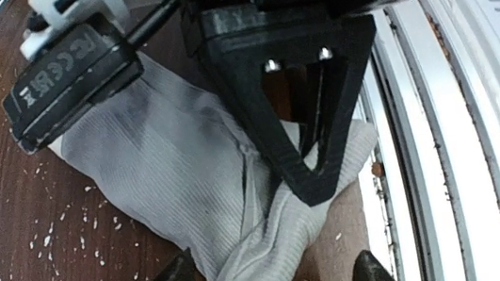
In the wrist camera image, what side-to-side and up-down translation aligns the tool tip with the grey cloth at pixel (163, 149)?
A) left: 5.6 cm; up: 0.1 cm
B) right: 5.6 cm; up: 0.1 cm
A

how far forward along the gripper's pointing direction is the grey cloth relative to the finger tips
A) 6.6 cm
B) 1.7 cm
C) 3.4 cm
A

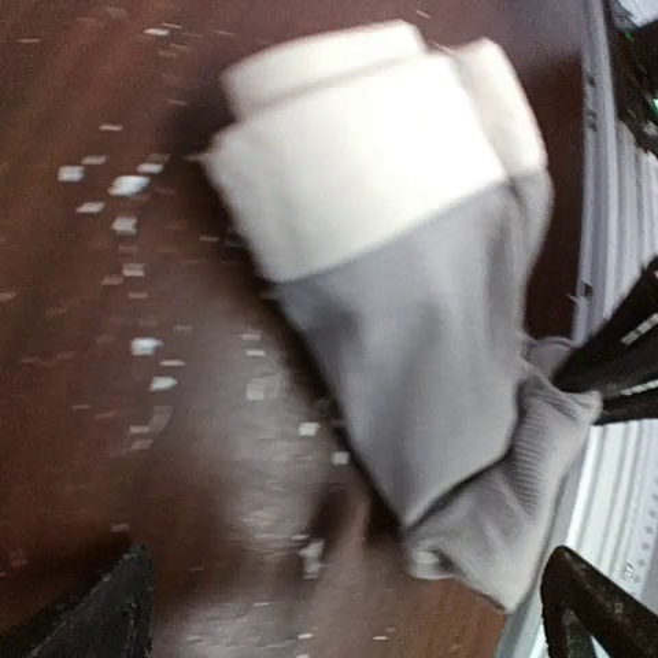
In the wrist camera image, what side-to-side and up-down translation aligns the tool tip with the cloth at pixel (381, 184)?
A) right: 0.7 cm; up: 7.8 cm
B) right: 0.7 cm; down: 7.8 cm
A

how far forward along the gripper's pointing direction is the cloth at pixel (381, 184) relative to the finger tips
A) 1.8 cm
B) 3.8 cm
B

